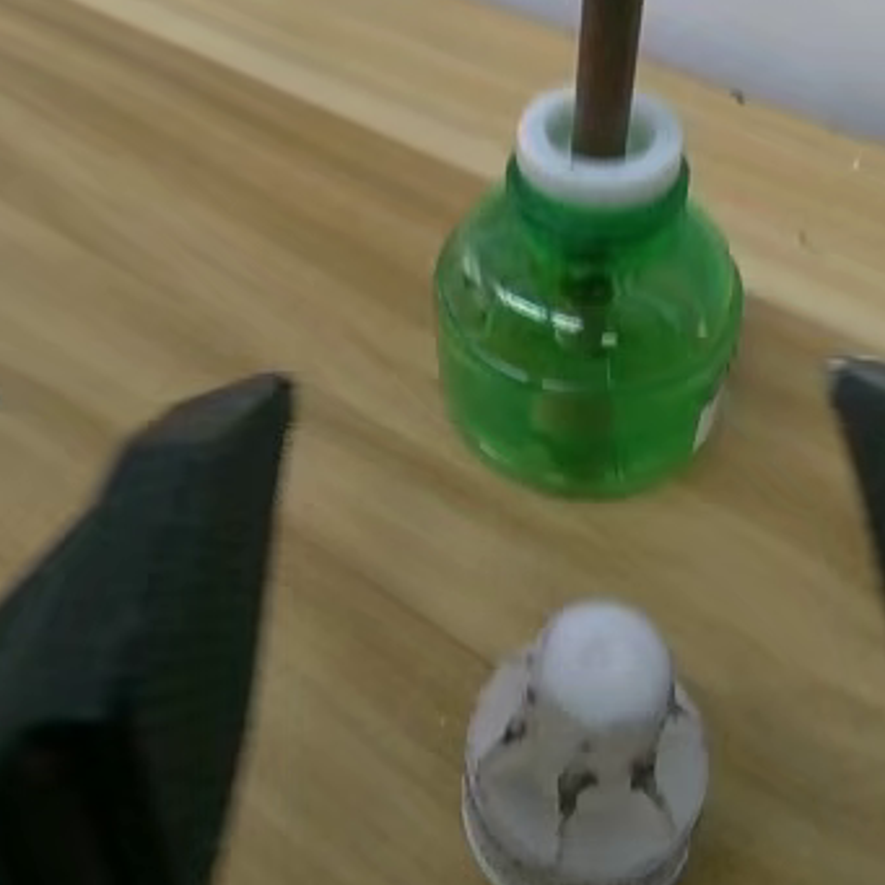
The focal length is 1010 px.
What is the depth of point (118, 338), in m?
0.16
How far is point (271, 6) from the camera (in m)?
0.24
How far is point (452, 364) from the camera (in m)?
0.14
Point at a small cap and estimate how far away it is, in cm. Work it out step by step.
Location: (585, 748)
Endpoints: (465, 759), (707, 759)
Span in the image = 707 - 465 = 242 px
Physical span ≈ 2.5 cm
Distance from the camera = focal length × physical span / span in the image = 1010 × 2.5 / 242 = 10.4 cm
